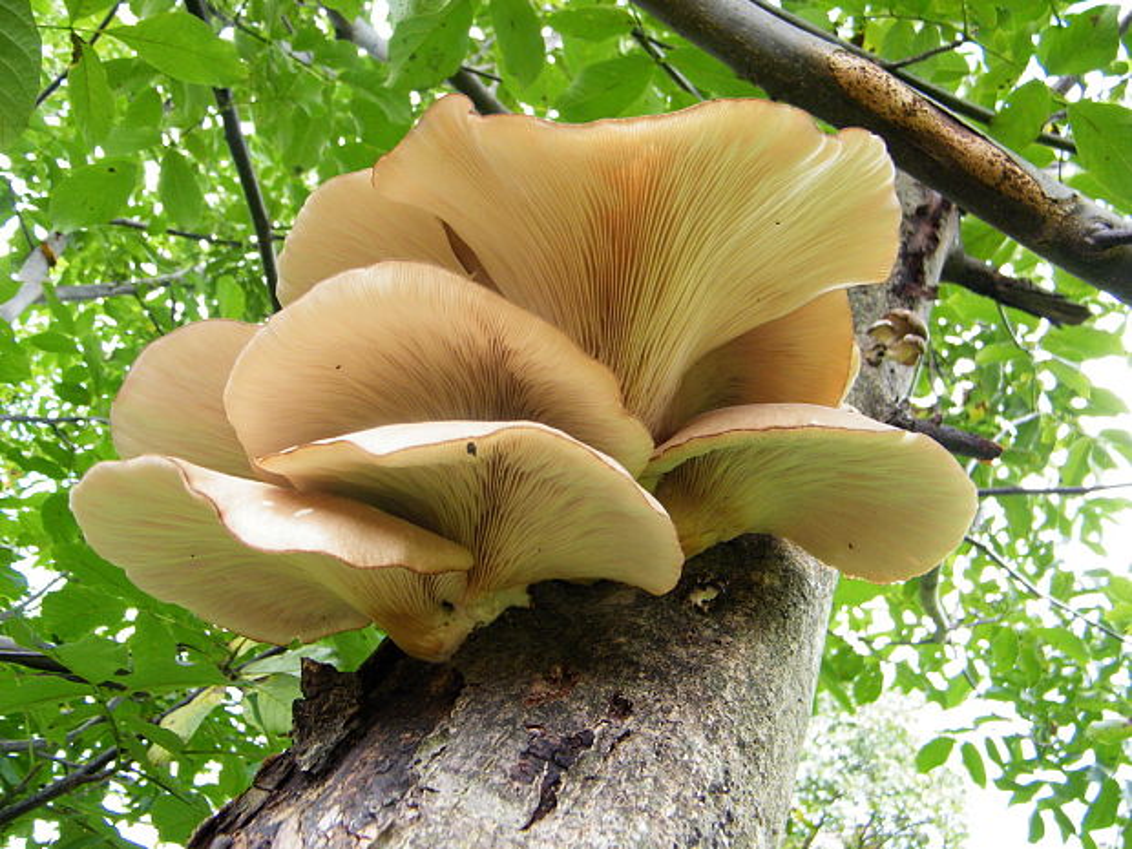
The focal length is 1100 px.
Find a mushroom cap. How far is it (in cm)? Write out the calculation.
Position in the image: (656, 223)
Edge pixels: (378, 190), (897, 241)
Size in pixels = sqrt((897 - 378)^2 + (241 - 190)^2) = 521 px
Real size ≈ 13.4 cm
Distance = focal length * real size / size in pixels = 1100 * 13.4 / 521 = 28.3 cm
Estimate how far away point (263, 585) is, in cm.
30.6
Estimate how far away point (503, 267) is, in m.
0.301
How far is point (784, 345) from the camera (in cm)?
31.9
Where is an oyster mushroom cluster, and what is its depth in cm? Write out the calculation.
Position in the image: (532, 380)
Edge pixels: (72, 504), (882, 278)
Size in pixels = sqrt((882 - 72)^2 + (504 - 278)^2) = 841 px
Real size ≈ 21.4 cm
Distance = focal length * real size / size in pixels = 1100 * 21.4 / 841 = 28.0 cm
